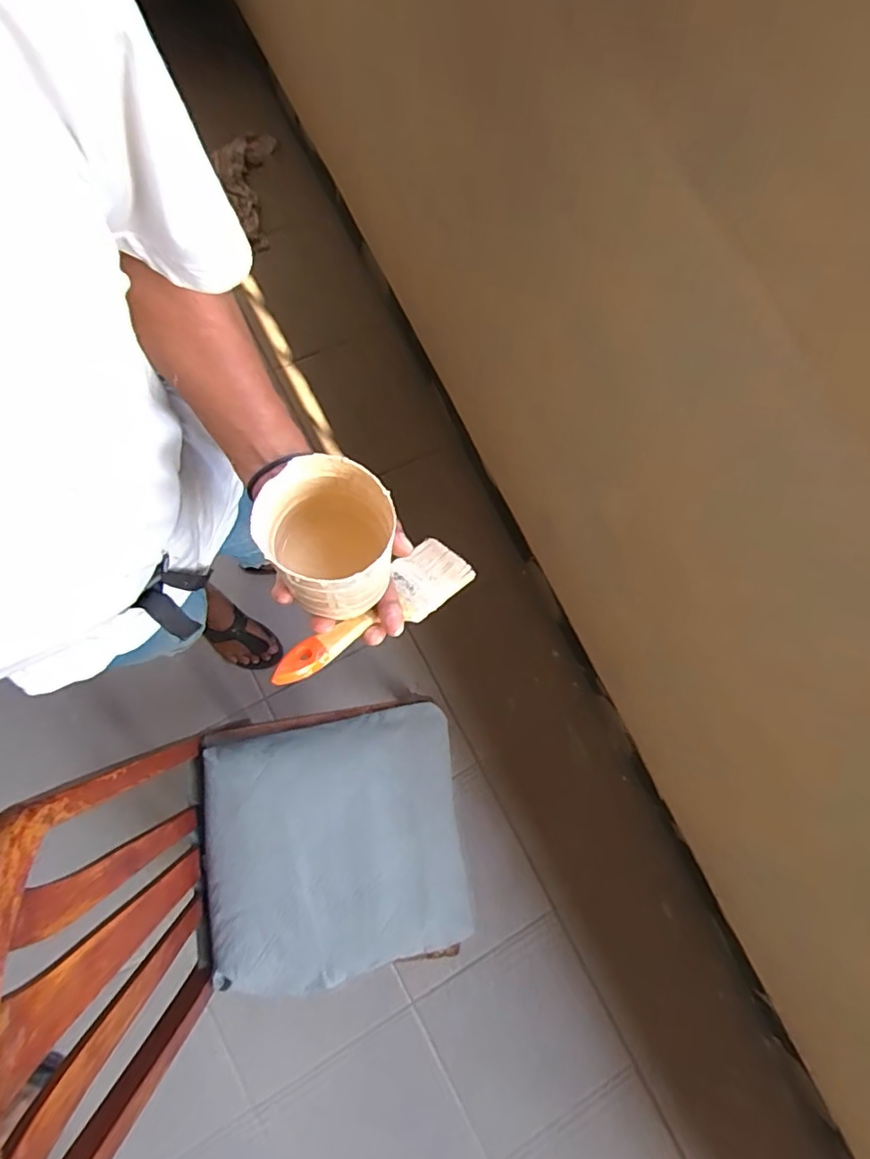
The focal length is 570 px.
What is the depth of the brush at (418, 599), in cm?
49.6
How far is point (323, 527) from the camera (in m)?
0.381
